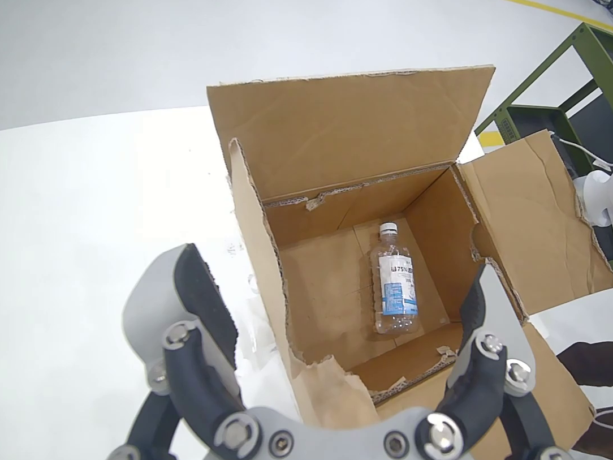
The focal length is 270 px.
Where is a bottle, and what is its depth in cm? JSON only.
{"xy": [395, 295], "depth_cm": 38.8}
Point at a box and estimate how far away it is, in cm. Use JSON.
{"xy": [327, 158], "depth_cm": 28.4}
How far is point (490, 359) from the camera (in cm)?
8.1
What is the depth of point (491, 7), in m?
2.087
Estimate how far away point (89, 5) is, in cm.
111.8
